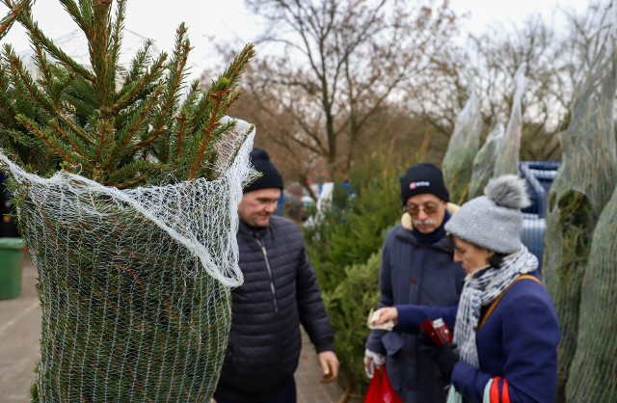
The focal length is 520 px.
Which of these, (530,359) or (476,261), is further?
(476,261)

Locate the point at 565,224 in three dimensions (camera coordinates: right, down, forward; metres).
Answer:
(1.78, 0.16, 3.64)

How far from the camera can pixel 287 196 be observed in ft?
67.6

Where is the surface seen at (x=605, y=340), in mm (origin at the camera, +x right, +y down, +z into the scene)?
(1586, 743, 2797)

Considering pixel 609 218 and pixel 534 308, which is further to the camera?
pixel 609 218

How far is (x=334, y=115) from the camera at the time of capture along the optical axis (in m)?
14.9

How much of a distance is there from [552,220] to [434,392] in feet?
5.80

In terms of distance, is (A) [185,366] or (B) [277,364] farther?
(B) [277,364]

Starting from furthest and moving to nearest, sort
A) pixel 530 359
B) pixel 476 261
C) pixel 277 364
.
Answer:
1. pixel 277 364
2. pixel 476 261
3. pixel 530 359

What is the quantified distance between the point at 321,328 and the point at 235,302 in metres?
0.58

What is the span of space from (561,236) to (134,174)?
3.37 meters

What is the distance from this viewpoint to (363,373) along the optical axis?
4.31 metres

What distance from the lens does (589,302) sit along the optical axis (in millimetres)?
2980

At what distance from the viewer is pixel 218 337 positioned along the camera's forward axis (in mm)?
1163

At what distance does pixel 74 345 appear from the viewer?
3.36ft

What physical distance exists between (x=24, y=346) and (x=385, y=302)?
473cm

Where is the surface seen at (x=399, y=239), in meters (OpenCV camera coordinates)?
(0.51, 0.21, 2.94)

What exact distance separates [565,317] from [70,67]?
351 centimetres

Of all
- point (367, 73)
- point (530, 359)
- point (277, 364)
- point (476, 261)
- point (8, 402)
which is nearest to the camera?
point (530, 359)

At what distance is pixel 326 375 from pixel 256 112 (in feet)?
39.4

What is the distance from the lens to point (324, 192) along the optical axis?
8.30 m

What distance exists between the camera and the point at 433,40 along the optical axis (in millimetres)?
14664

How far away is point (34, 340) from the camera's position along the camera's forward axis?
19.9 feet
